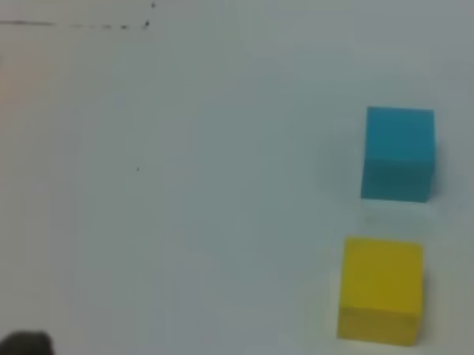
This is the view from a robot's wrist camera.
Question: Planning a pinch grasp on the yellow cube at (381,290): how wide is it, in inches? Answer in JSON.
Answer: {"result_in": 1.6}

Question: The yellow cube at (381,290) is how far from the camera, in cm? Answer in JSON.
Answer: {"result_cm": 35.3}

